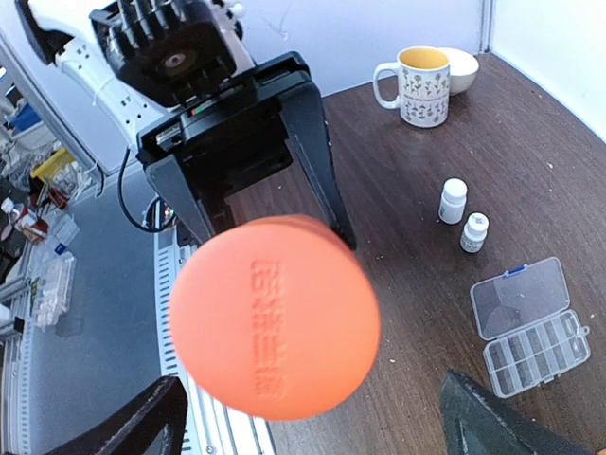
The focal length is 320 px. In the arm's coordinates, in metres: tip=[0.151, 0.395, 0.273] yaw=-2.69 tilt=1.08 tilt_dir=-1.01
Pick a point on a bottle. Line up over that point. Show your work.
Bottle: at (453, 201)
Spot straight below the gripper: (312, 397)
Offset right in the picture: about 0.139 m
Offset up in the picture: about 0.233 m
Picture right, in the arm's axes = (cos(yaw), sin(yaw)) = (cos(-2.69), sin(-2.69)) = (-0.900, -0.436)
Picture up, in the arm's axes = (-sin(yaw), cos(yaw)) = (0.436, -0.900)
Move = offset right * picture right + offset up * picture up = 0.139 * (-0.900, -0.436) + 0.233 * (0.436, -0.900) = (-0.024, -0.270) m
Goal = tip + move = (0.151, 0.395) + (-0.024, -0.270) = (0.127, 0.125) m
Distance to move = sqrt((-0.024)^2 + (-0.270)^2) = 0.271 m
Lined up before the move (within 0.02 m)? 0.271 >= 0.02, so no
